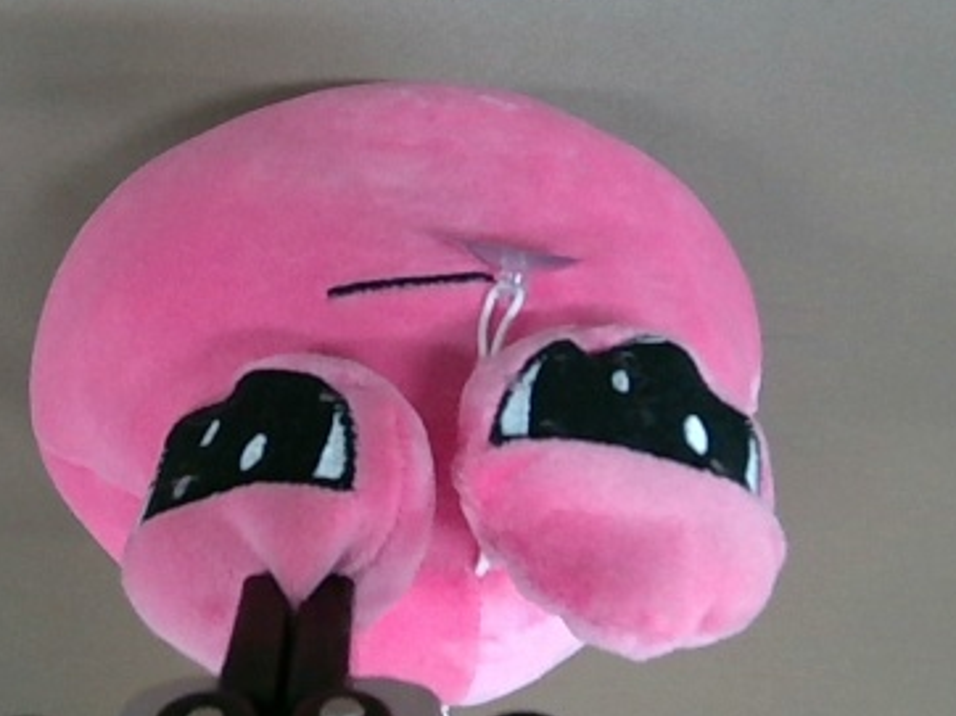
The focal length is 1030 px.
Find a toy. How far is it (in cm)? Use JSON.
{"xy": [415, 342], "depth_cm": 21.3}
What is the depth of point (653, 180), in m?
0.246
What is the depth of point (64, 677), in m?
0.377
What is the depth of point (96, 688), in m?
0.378
